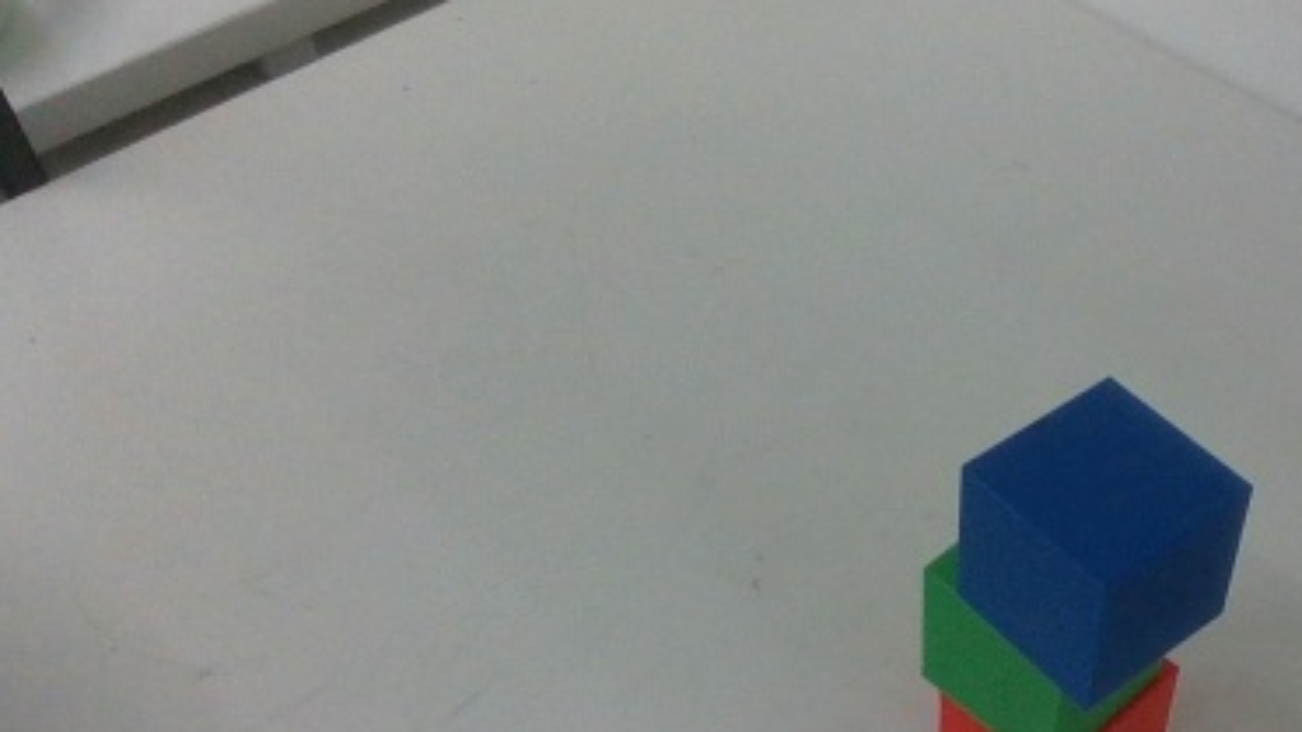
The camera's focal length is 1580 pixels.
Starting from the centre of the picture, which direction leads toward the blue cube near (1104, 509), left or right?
right
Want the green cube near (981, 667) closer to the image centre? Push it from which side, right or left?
right
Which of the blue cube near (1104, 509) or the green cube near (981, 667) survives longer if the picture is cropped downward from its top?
the green cube
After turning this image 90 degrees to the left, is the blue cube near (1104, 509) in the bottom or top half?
top
